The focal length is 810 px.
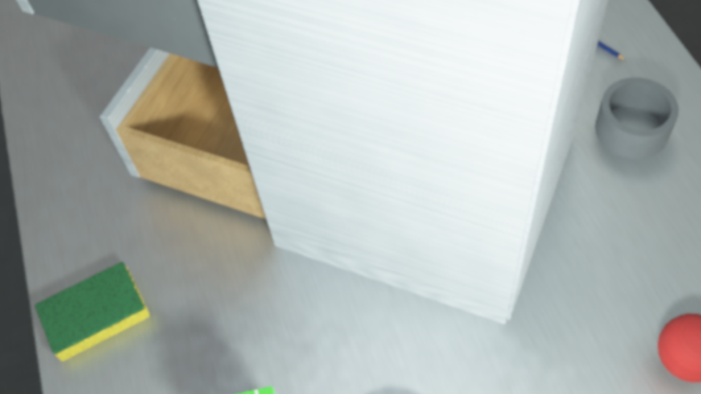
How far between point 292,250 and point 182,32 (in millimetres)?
330

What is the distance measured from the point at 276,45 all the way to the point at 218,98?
455mm

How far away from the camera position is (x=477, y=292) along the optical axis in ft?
2.884

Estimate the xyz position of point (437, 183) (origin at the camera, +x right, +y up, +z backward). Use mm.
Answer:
(79, 12, -734)

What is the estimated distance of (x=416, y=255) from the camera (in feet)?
2.841

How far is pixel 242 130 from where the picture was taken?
79.9cm

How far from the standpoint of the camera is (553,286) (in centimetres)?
93.6

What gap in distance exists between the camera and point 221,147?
106.0 cm

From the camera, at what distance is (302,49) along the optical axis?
2.151 feet

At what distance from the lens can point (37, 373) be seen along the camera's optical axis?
5.883ft

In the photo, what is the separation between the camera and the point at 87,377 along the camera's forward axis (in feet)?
3.019

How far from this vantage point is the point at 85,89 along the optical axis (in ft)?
3.789

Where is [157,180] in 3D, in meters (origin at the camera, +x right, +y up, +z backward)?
(-0.242, 0.021, -1.035)

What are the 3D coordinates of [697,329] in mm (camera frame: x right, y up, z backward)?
(358, -137, -823)
